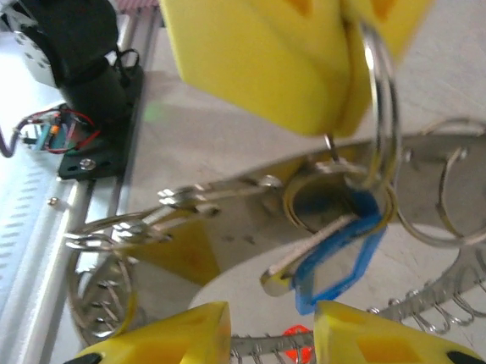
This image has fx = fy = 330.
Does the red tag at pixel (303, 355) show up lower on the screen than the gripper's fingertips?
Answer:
yes
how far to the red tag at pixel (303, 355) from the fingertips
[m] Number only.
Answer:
0.155
